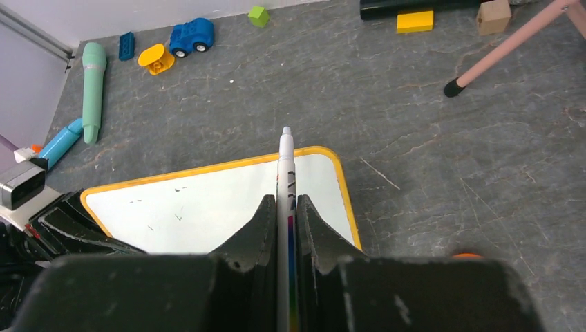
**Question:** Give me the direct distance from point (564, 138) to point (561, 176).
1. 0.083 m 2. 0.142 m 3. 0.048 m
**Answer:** 3

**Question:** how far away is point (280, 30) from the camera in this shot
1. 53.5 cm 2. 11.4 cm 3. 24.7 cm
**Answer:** 1

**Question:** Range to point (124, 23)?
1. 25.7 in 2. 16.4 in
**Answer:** 1

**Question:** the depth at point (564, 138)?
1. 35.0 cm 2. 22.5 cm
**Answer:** 1

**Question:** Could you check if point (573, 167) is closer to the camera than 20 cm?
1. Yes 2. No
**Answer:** 2

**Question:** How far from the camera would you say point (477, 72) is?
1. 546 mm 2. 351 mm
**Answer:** 2

